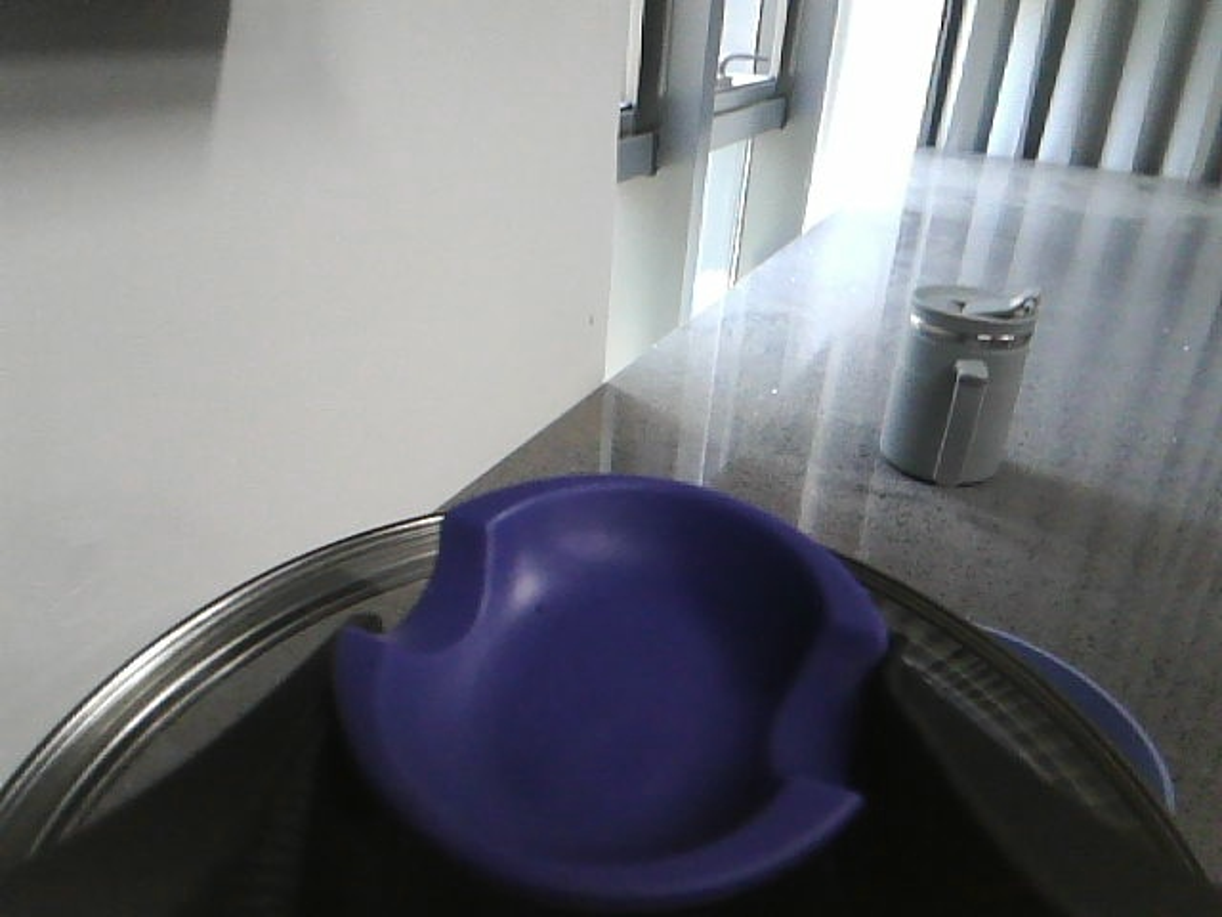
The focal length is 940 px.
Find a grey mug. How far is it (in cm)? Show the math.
Position in the image: (957, 381)
Opposite edges: (933, 480), (978, 289)
Apparent size = sqrt((978 - 933)^2 + (480 - 289)^2) = 196 px
Actual size ≈ 14.2 cm
Depth = focal length * actual size / apparent size = 940 * 14.2 / 196 = 68.1 cm
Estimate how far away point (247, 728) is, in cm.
8.9
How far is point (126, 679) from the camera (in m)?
0.144
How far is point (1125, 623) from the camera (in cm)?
53.8
